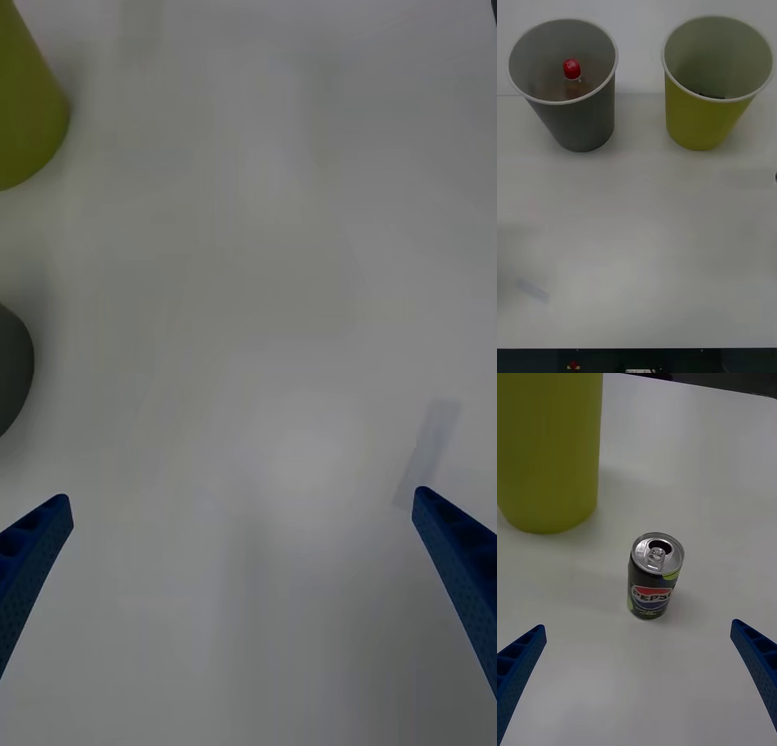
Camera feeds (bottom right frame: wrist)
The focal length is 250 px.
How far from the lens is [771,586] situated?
345 millimetres

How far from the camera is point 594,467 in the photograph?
35.7 centimetres

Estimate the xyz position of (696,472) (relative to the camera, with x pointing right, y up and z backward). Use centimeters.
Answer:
(12.2, 17.7, -50.7)

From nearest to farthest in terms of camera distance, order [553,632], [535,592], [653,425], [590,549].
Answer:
[553,632] < [535,592] < [590,549] < [653,425]

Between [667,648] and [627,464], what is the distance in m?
0.375

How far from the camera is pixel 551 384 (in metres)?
0.224

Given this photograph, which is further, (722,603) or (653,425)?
(653,425)

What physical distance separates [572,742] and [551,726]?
0.077 ft

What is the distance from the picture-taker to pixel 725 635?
296mm

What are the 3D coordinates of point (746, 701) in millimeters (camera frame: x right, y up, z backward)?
(112, -145, -252)

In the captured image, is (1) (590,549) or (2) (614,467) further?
(2) (614,467)

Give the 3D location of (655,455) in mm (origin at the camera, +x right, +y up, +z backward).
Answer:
(40, 225, -536)

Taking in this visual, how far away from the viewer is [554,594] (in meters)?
0.317

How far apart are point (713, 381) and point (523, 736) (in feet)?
11.405

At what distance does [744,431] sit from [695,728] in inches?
26.34

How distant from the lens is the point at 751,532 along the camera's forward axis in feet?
1.346

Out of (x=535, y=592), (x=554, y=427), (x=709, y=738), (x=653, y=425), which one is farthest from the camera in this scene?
(x=653, y=425)

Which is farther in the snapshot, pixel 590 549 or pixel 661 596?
pixel 590 549

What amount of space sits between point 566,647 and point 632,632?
0.248 ft

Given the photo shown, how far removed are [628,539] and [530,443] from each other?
0.185 m

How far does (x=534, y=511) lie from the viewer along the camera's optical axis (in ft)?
1.118

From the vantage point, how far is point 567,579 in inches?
13.15

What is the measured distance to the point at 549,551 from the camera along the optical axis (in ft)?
1.185
